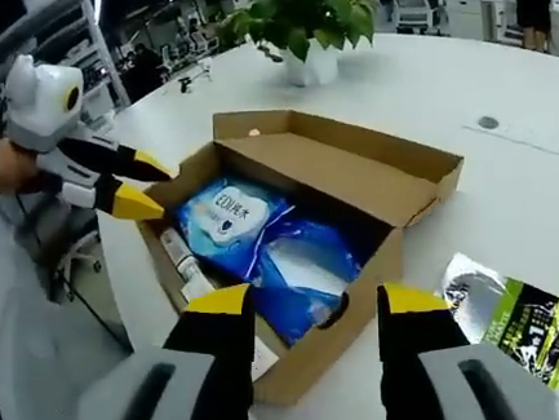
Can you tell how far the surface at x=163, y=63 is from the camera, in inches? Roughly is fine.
About 181in.
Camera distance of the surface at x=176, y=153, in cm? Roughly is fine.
Approximately 62cm.
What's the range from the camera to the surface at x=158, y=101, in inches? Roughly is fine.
About 45in.
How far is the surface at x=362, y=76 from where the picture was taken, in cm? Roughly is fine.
The depth is 61cm.
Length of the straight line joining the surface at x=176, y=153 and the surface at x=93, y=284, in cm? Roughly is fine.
It's about 157cm.
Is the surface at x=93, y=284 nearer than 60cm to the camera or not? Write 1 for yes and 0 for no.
0
